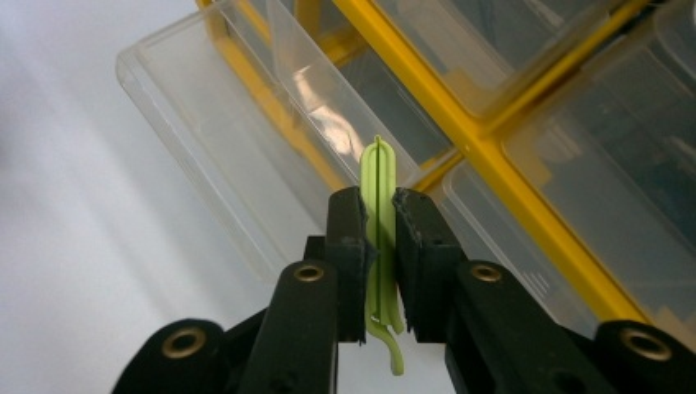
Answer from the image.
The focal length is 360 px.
[INFO] more remote of point column 504, row 168 and point column 74, row 50: Point column 74, row 50.
[INFO] more remote of point column 56, row 153 and point column 471, row 204: Point column 56, row 153.
[INFO] more remote of point column 478, row 59 and point column 291, row 32: Point column 291, row 32.
[INFO] Distance (point column 478, row 59, point column 56, row 153): 37 cm.
[INFO] spatial distance point column 504, row 168 to point column 291, row 32: 12 cm.
[INFO] distance camera to point column 297, row 279: 7 cm.
